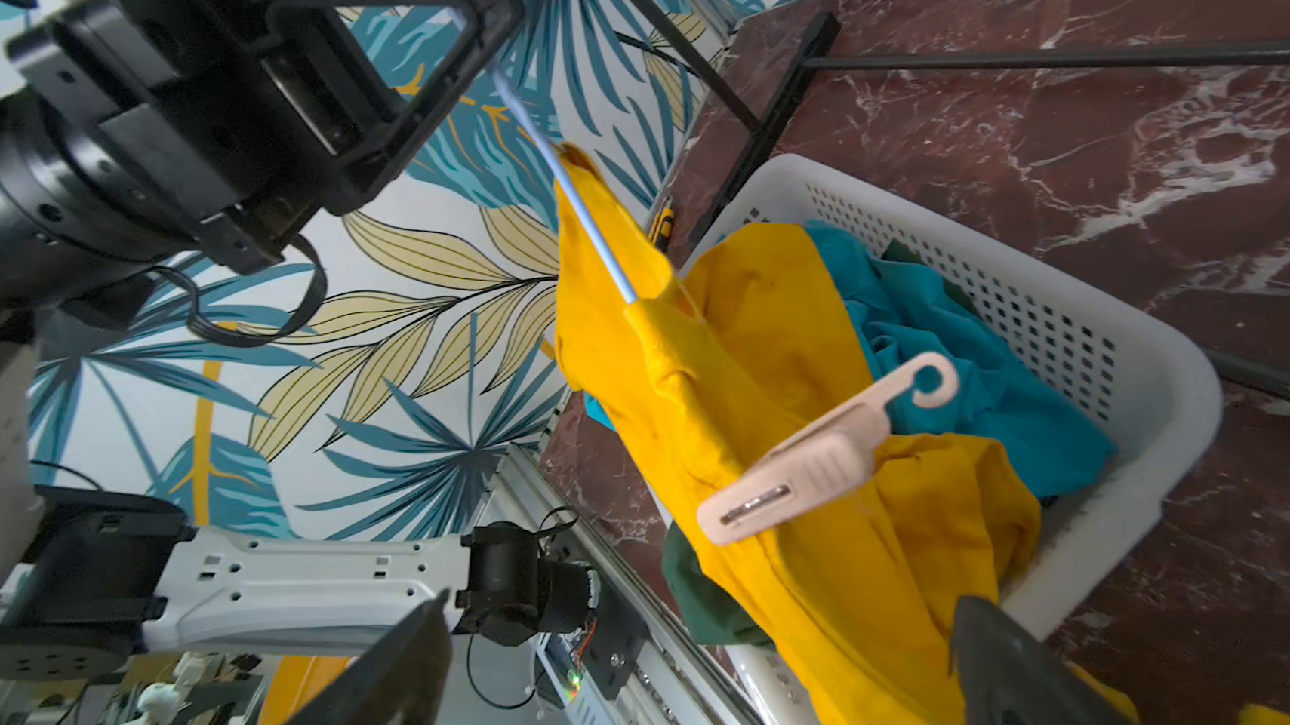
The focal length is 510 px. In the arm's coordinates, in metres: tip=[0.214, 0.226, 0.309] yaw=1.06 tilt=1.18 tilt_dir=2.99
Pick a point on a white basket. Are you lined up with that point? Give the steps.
White basket: at (1126, 368)
Where the gripper would land, going straight down: (1042, 678)
Offset right in the picture ≈ 0.089 m
Offset up in the picture ≈ 0.115 m
Picture right, in the arm's axes = (cos(yaw), sin(yaw)) = (cos(1.06), sin(1.06)) = (0.489, 0.872)
Picture up, in the arm's axes = (-sin(yaw), cos(yaw)) = (-0.872, 0.489)
Move = offset right · picture right + offset up · picture up = 0.089 · (0.489, 0.872) + 0.115 · (-0.872, 0.489) = (-0.057, 0.134) m
Target = tip + move = (0.214, 0.226) + (-0.057, 0.134) = (0.157, 0.360) m
Length of the move = √((-0.057)² + 0.134²) = 0.146 m
Lined up (within 0.02 m)? 0.146 ≥ 0.02, so no
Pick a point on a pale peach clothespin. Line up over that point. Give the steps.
Pale peach clothespin: at (814, 468)
Where the gripper would land, going straight down: (1042, 678)
Offset right in the picture ≈ 0.006 m (as if seen from straight overhead; perspective puts the point's pixel left of the landing spot)
Offset up in the picture ≈ 0.038 m
Picture right, in the arm's axes = (cos(yaw), sin(yaw)) = (cos(1.06), sin(1.06)) = (0.489, 0.872)
Picture up, in the arm's axes = (-sin(yaw), cos(yaw)) = (-0.872, 0.489)
Move = offset right · picture right + offset up · picture up = 0.006 · (0.489, 0.872) + 0.038 · (-0.872, 0.489) = (-0.030, 0.024) m
Target = tip + move = (0.214, 0.226) + (-0.030, 0.024) = (0.184, 0.250) m
Length of the move = √((-0.030)² + 0.024²) = 0.038 m
Lined up before the move (within 0.02 m)? 0.038 ≥ 0.02, so no
